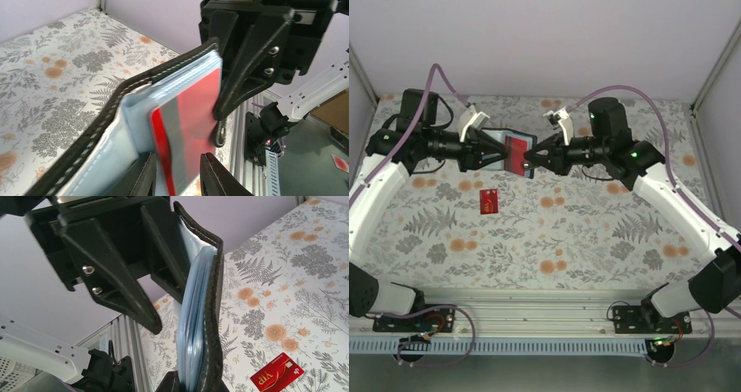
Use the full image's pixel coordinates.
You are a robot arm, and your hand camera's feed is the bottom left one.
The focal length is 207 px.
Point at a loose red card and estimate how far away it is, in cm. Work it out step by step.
Pixel: (277, 375)
Opposite edges: (258, 389), (294, 361)
Size in pixels = √((294 - 258)² + (389 - 361)²) = 46 px
Real size ≈ 8.6 cm
Depth = focal length · real size / size in pixels = 207 · 8.6 / 46 = 38.7 cm
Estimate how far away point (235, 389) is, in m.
0.409
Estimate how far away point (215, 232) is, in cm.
68.8
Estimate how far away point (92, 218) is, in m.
0.124
